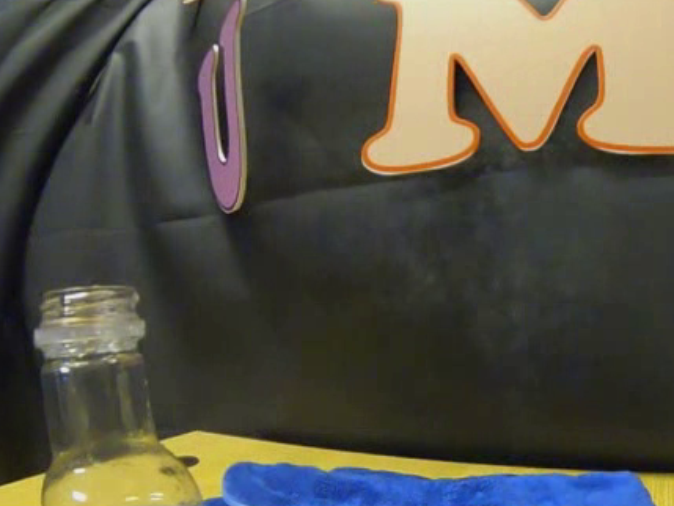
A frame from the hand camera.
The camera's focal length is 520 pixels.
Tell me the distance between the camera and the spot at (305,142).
approximately 24.0 inches
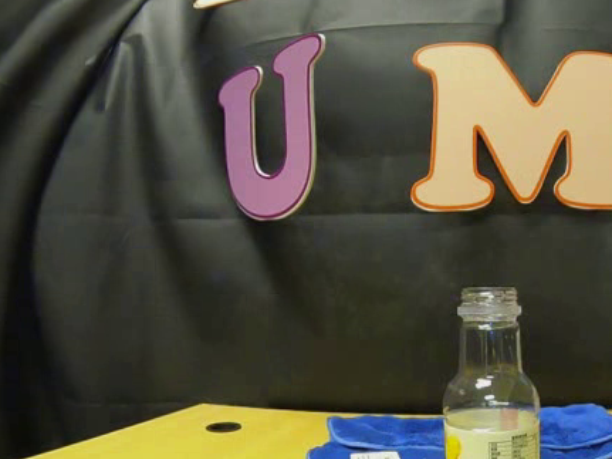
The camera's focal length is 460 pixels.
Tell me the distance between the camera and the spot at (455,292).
approximately 25.0 inches
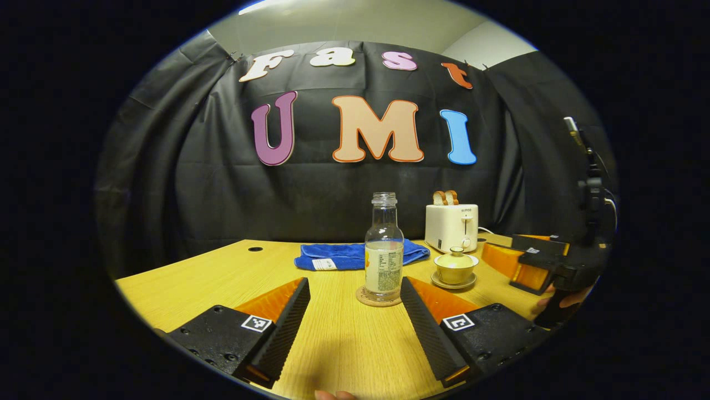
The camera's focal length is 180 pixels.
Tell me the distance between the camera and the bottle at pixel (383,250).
approximately 9.3 inches
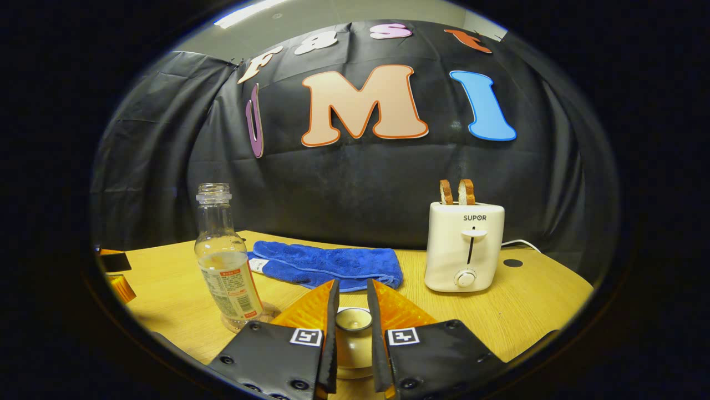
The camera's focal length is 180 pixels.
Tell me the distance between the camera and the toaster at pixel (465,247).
approximately 8.7 inches
